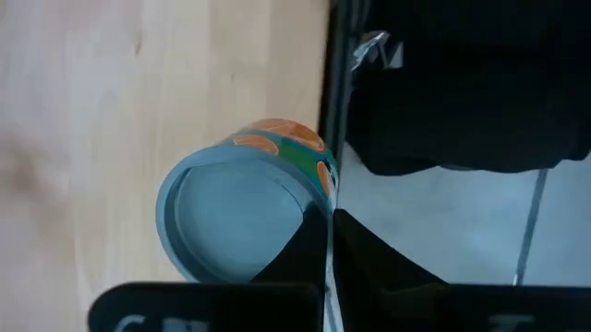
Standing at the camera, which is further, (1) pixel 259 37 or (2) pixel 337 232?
(1) pixel 259 37

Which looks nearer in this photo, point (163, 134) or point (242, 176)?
point (242, 176)

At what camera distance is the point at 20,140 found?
20.0cm

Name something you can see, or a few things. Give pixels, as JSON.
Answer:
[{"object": "orange-labelled can", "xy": [309, 197]}, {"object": "orange label", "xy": [301, 136]}]

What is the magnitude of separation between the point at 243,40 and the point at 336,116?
0.339ft

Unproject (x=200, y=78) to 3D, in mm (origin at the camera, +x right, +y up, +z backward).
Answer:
(-75, 70, -231)

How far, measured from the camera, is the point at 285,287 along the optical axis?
0.035 metres

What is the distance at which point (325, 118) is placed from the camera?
0.272m

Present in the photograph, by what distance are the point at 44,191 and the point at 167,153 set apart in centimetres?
8.6

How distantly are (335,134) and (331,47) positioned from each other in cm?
7.7

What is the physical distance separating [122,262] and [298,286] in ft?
0.835

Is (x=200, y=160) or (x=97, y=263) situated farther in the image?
(x=97, y=263)

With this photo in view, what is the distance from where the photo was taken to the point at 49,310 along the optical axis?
0.743ft

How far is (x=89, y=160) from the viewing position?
21.6 cm

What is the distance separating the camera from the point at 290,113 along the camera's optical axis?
263 millimetres

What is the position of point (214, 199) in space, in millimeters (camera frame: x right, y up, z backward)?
(-33, -12, -116)

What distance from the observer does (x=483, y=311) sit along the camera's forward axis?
0.117ft

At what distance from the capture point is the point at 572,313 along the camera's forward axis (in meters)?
0.035
